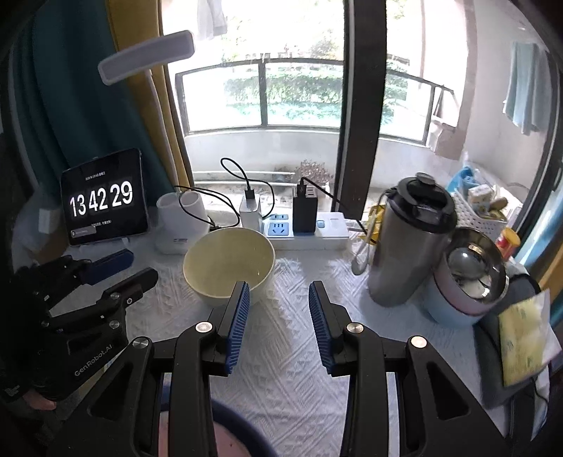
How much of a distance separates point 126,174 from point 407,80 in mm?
2090

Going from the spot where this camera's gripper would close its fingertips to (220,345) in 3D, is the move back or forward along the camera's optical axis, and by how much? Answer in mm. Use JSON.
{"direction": "back", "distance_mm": 57}

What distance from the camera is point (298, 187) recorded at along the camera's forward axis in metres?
0.306

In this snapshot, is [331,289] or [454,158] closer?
[331,289]

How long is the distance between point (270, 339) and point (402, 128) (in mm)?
2100

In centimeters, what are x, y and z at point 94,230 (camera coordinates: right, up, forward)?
(-39.9, -0.1, 34.3)

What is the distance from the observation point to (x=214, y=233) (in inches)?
11.75

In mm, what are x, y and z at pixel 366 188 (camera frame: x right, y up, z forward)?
(193, 91, 446)

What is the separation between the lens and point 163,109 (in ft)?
0.950

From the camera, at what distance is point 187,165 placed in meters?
0.405

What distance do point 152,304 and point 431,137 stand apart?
89.07 inches

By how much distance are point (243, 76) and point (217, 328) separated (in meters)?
1.575

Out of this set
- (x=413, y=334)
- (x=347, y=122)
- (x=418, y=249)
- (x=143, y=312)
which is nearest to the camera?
(x=418, y=249)

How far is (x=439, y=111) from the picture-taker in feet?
4.572

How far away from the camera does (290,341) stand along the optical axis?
24.1 cm

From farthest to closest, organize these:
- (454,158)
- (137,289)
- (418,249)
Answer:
(454,158) > (418,249) > (137,289)

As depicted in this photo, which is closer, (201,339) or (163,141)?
(201,339)

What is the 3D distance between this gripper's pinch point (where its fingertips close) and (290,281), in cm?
18.7

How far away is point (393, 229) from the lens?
19.9 cm

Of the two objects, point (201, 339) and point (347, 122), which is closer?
point (201, 339)

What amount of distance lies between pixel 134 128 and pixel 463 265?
1.830 feet

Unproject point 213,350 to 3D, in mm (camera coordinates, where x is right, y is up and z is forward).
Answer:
(-25, -45, 70)

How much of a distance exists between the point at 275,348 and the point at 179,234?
0.257m

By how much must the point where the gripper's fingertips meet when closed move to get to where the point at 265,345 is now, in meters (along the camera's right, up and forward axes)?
(-0.017, -0.105, 0.109)

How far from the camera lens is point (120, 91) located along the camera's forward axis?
0.229 m

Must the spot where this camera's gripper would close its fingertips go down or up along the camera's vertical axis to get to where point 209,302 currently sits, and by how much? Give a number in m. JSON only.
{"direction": "down", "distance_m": 0.050}

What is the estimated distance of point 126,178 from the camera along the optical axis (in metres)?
0.342
